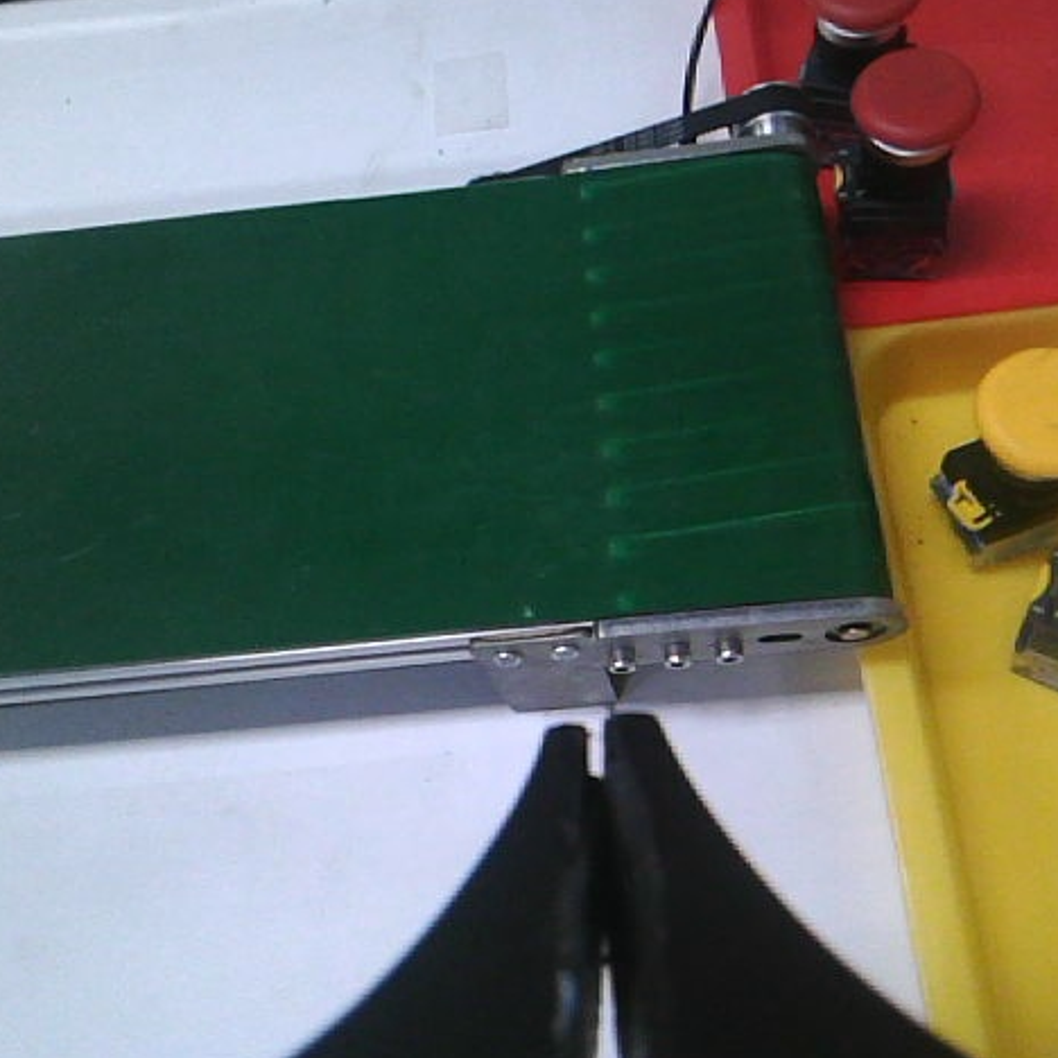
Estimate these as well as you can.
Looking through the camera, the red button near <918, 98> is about 33.4 cm away.
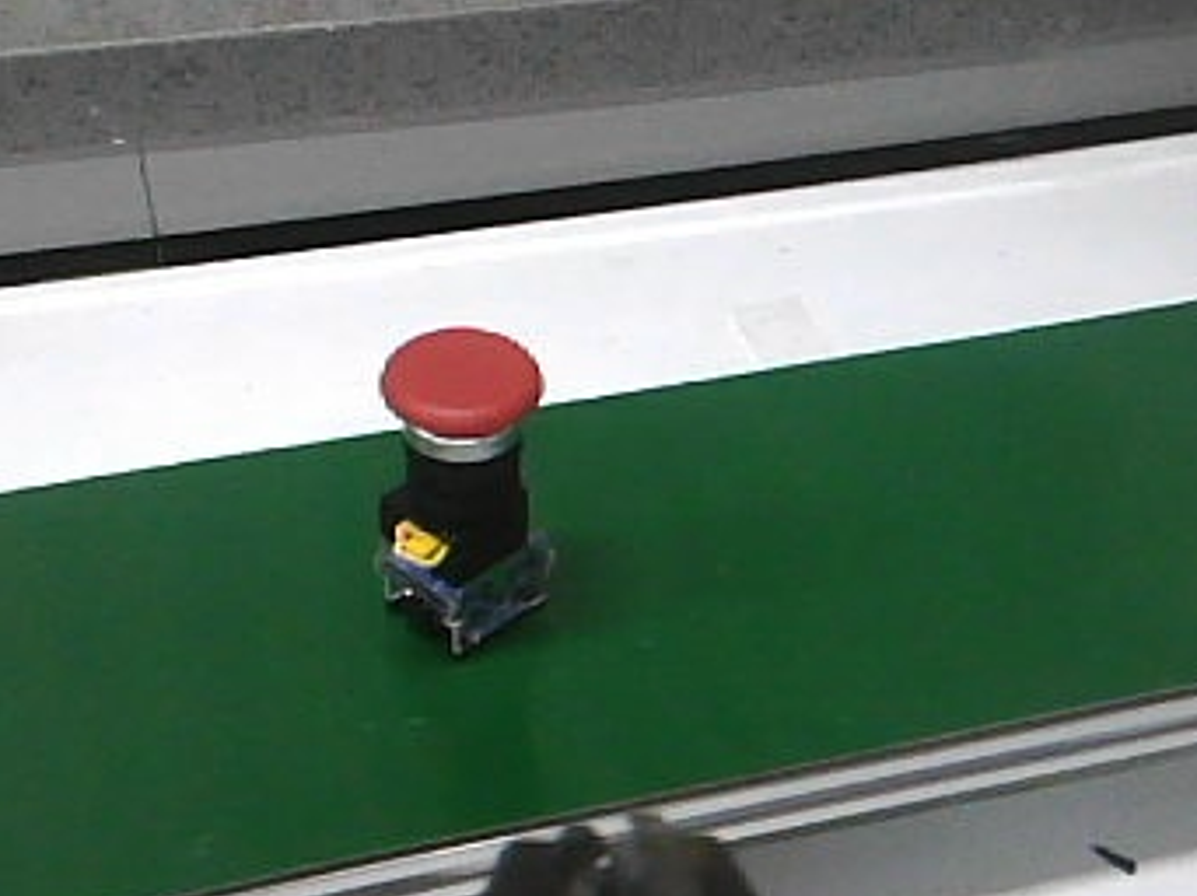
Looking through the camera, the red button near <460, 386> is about 38.8 cm away.
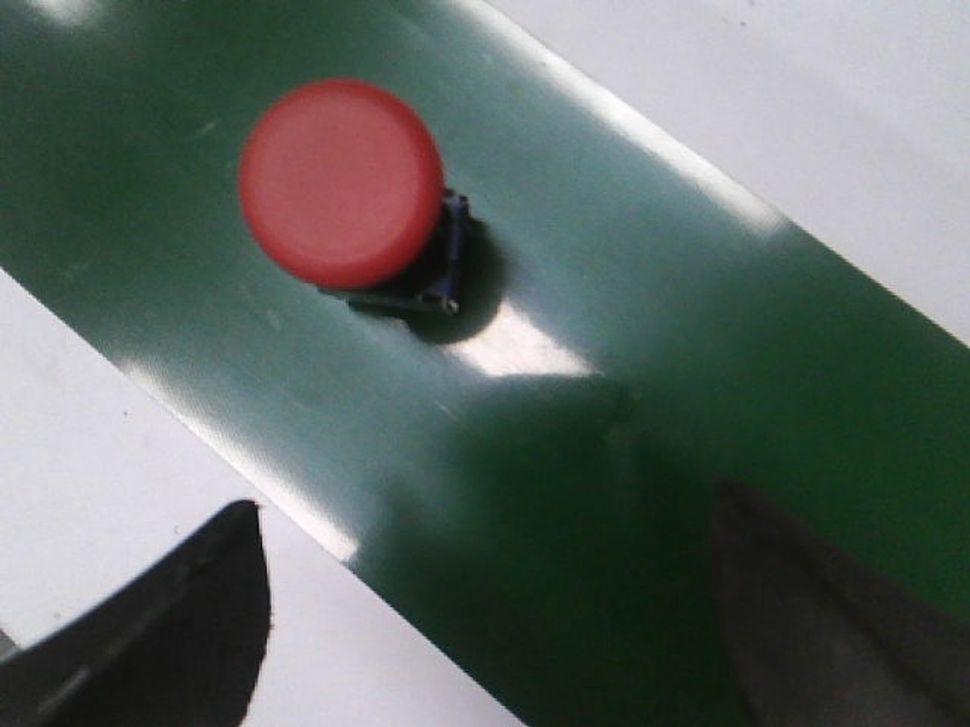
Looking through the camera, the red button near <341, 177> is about 11.0 cm away.
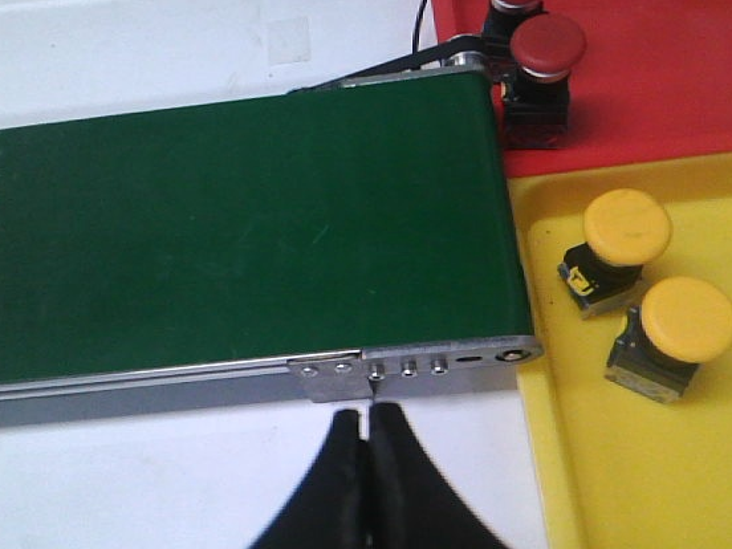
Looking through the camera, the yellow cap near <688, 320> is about 27.6 cm away.
